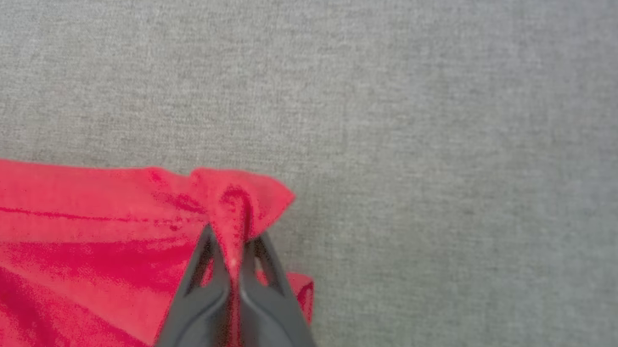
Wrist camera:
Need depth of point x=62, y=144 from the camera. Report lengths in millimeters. 173 mm, roughly.
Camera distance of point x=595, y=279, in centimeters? The camera is 15.7 cm from point x=595, y=279.
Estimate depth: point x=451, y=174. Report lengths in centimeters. Approximately 16.7 cm.
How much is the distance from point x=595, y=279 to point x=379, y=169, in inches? I'd say 3.2 in.
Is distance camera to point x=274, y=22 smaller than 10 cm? no
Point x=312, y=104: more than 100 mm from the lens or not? yes
